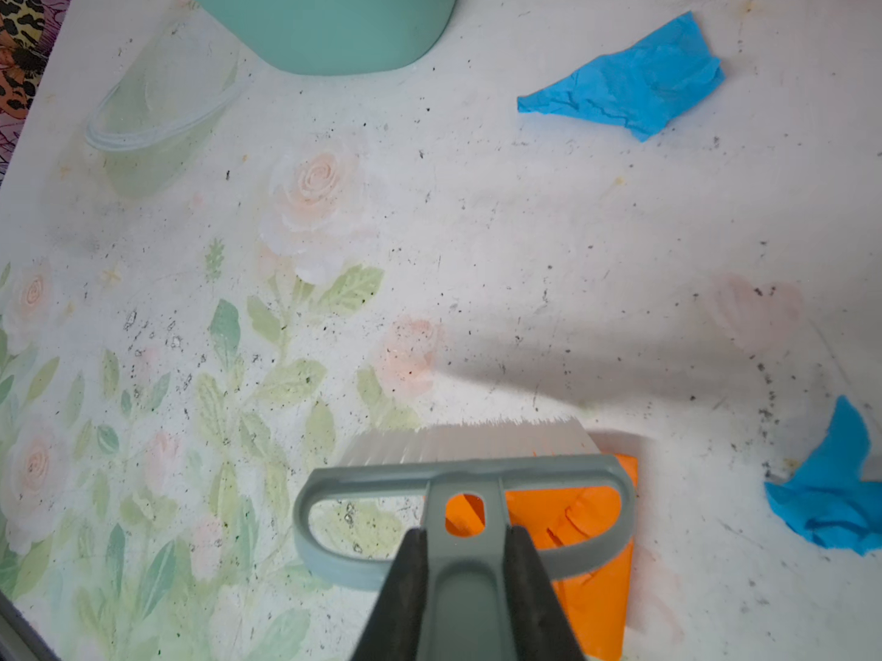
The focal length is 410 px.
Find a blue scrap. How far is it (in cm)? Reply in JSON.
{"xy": [637, 87], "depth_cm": 21.4}
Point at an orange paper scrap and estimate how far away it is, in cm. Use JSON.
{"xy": [560, 515], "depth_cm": 18.6}
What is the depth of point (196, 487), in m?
0.29
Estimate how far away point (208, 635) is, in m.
0.26
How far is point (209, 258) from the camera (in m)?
0.33
